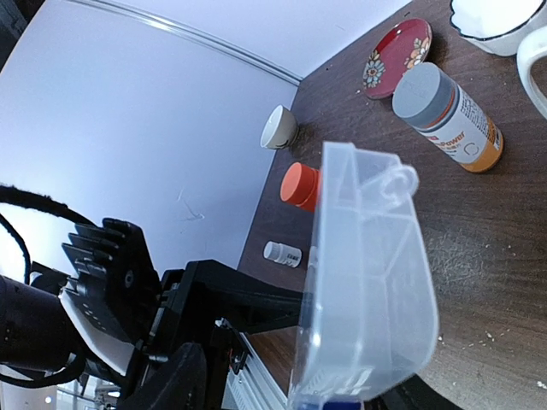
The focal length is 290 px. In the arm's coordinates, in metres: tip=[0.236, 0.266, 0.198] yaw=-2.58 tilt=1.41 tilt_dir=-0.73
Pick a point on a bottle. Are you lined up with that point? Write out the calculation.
Bottle: pixel (430, 102)
Going straight down, the gripper lands at: (498, 361)
Offset right in the image ≈ 0.082 m (measured parallel to the ground, though from here the point appears left of the landing spot)
Offset up in the image ≈ 0.144 m
Image right, in the arm's axes = (cos(yaw), sin(yaw)) = (cos(-2.58), sin(-2.58)) = (-0.846, -0.533)
Image up, in the arm's axes = (-sin(yaw), cos(yaw)) = (0.533, -0.846)
Move = offset right × image right + offset up × image up = 0.082 × (-0.846, -0.533) + 0.144 × (0.533, -0.846) = (0.007, -0.166) m
New position = tip + move = (0.236, 0.266) + (0.007, -0.166) = (0.243, 0.100) m
Distance to move = √(0.007² + (-0.166)²) = 0.166 m
Lined up (within 0.02 m)? 0.166 ≥ 0.02, so no
